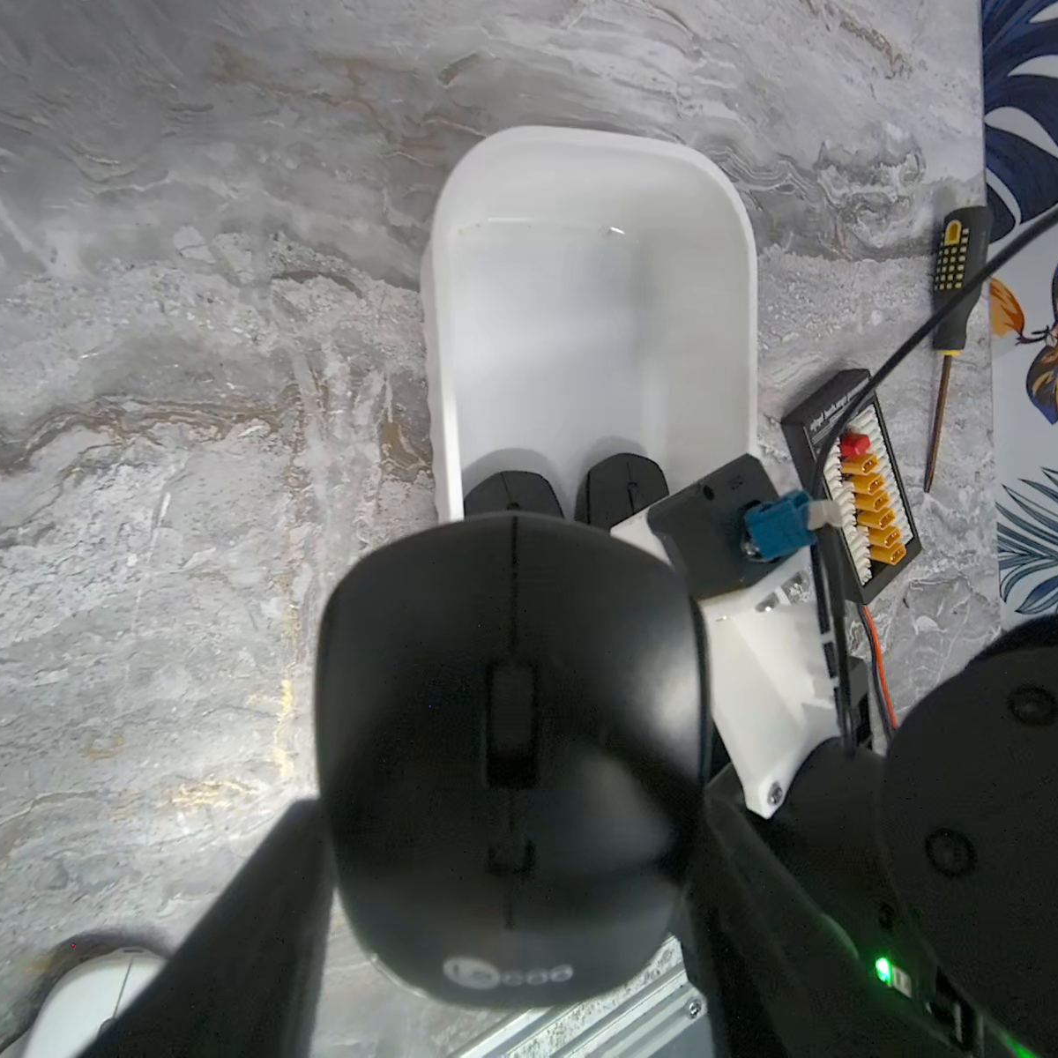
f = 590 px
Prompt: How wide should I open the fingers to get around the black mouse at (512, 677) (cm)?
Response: That'd be about 5.6 cm.

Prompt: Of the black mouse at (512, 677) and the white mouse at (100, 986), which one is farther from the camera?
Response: I think the white mouse.

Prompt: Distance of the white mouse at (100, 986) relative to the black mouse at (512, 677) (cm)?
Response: Looks like 30.1 cm.

